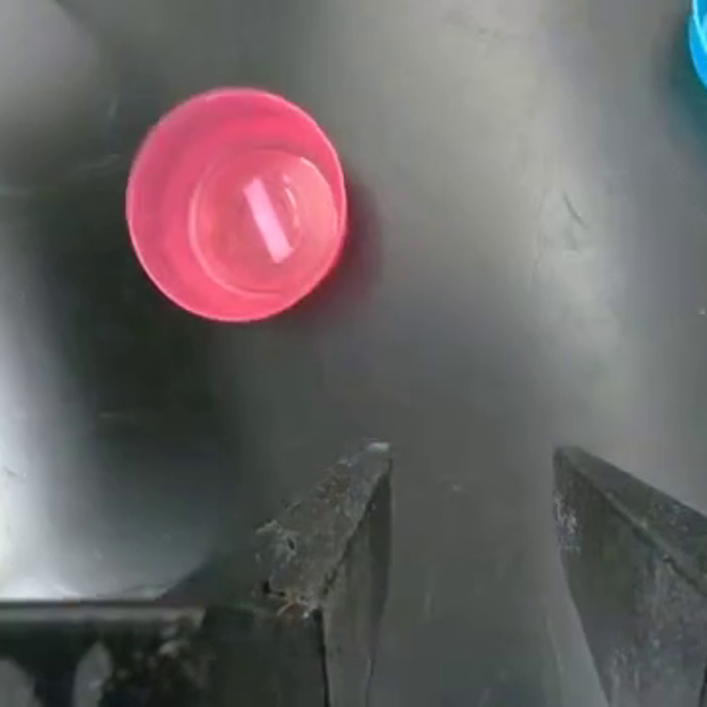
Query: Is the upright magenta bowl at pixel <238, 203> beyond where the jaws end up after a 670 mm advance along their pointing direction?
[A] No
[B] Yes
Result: [A] No
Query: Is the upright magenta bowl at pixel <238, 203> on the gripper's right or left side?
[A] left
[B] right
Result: [A] left
